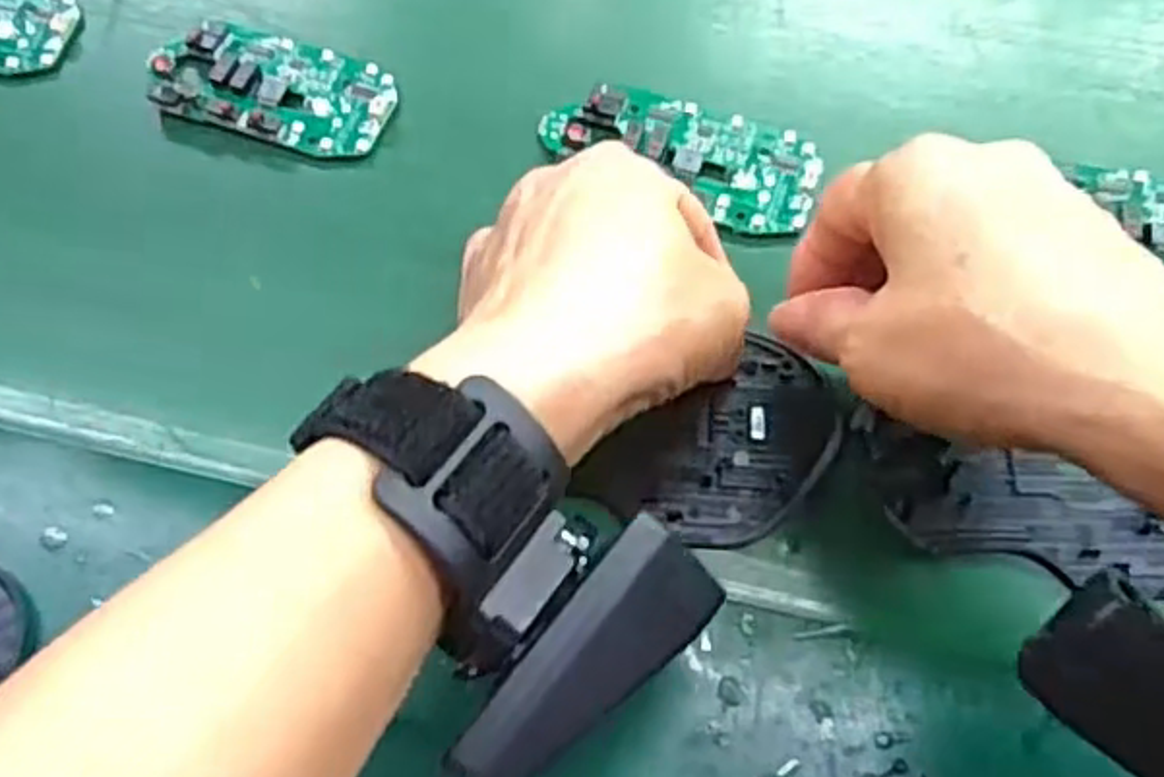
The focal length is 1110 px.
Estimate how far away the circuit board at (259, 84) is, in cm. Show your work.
Opposite edges: (151, 54), (387, 124)
Actual span ~ 9.2 cm
Span in pixels = sqrt((387 - 151)**2 + (124 - 54)**2) = 246 px
Depth = focal length * actual span / span in pixels = 1110 * 9.2 / 246 = 41.5 cm
